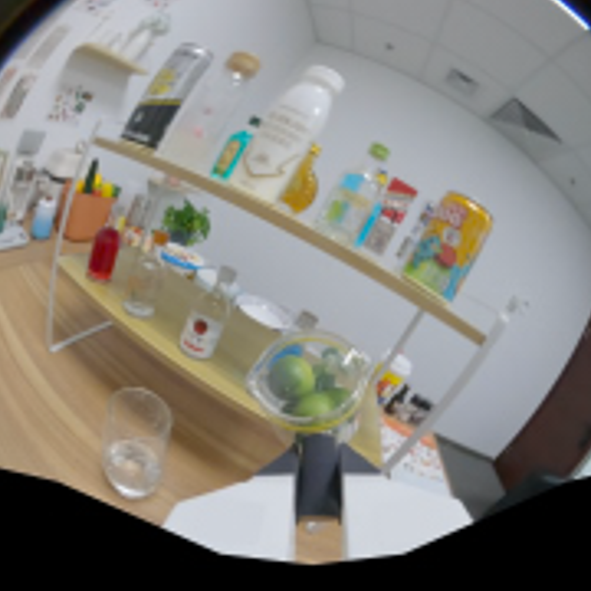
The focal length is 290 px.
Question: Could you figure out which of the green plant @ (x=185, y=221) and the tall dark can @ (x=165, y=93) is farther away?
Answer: The green plant

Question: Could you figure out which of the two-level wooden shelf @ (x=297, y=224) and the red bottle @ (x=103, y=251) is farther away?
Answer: The red bottle

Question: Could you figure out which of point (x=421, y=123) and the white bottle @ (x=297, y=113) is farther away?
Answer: Point (x=421, y=123)

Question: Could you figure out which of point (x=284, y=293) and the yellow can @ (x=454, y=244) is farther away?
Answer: Point (x=284, y=293)

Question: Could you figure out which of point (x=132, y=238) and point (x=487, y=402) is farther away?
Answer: Point (x=487, y=402)

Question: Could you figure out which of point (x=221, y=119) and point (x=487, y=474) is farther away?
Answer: Point (x=487, y=474)

